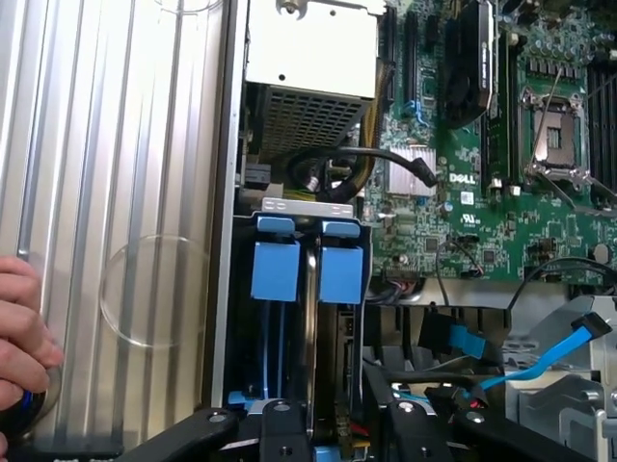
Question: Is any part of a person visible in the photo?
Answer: Yes, a hand.

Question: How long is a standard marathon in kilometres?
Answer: A standard marathon is about 42.2 kilometres long.

Question: Work out whether the green motherboard near <482, 192> or the point near <342, 274> is the more distant one. Answer in a sentence.
Answer: The green motherboard sits farther back.

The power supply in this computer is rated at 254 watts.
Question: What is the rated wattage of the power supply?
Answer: The power supply is rated at 254 watts.

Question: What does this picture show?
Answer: It shows an opened Dell computer with its green circuit board, metal power supply and cables exposed, lying beside a ribbed metal surface, with a black gripper at the bottom edge and a person's hand at the left.

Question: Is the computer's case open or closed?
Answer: Open.

